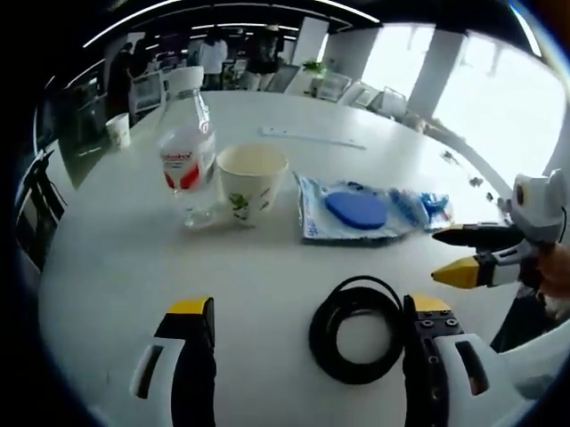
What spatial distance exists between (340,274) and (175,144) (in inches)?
8.48

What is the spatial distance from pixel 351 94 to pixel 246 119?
1479mm

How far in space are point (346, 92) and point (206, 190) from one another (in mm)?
1715

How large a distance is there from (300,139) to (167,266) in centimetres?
39.7

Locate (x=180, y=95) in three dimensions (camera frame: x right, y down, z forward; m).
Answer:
(-0.099, -0.100, 0.104)

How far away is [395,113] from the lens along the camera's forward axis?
1.84m

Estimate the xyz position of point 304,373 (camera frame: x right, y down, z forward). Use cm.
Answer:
(0.1, 13.8, 12.8)

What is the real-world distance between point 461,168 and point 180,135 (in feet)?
4.36

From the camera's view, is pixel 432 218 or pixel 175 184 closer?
pixel 175 184

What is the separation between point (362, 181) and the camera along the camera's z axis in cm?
36.0

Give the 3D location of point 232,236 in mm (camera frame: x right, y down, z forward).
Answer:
(-82, 20, 212)

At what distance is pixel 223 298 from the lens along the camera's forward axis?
0.530 feet

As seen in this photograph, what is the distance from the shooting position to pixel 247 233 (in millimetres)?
220

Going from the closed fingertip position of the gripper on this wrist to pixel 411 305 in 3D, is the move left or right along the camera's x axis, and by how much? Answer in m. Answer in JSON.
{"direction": "right", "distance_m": 0.067}

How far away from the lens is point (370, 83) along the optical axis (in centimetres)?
308.9

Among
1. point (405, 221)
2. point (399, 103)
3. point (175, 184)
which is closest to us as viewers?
point (175, 184)

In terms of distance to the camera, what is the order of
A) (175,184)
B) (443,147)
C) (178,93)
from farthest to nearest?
(443,147) > (175,184) > (178,93)

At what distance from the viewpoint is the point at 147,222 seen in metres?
0.19

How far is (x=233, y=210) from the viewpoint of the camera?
0.20 m

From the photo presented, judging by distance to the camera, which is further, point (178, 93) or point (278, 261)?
point (278, 261)

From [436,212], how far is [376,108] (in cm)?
216.9

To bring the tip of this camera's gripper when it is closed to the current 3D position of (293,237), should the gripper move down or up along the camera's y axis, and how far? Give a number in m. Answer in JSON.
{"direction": "up", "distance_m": 0.028}

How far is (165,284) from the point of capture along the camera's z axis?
0.493 feet

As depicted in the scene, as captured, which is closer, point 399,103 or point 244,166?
point 244,166

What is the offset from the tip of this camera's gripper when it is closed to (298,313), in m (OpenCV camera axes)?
(-0.001, 0.042, 0.045)

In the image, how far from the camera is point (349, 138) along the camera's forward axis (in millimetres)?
522

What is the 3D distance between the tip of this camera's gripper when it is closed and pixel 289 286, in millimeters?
67
